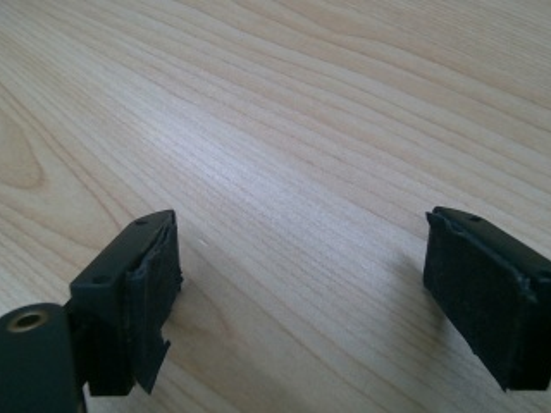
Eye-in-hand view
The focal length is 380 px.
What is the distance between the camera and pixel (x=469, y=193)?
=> 12.0 centimeters.
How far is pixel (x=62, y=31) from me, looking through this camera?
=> 15.8 centimeters.
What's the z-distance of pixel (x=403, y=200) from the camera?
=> 11.9 centimeters.
